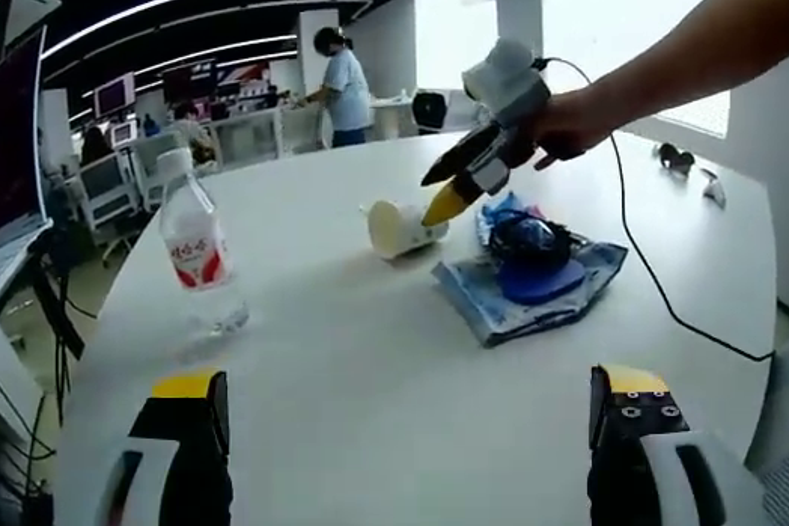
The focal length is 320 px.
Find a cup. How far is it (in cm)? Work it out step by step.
Position in the image: (401, 229)
Edge pixels: (399, 203), (415, 249)
Span in the image = sqrt((415 - 399)**2 + (249 - 203)**2) = 49 px
Physical span ~ 5.8 cm
Distance from the camera = focal length * physical span / span in the image = 320 * 5.8 / 49 = 37.9 cm
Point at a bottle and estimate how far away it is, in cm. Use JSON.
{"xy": [199, 250], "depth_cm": 22.5}
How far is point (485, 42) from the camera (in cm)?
308.8
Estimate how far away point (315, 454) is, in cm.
17.0
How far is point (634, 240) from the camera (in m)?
0.391
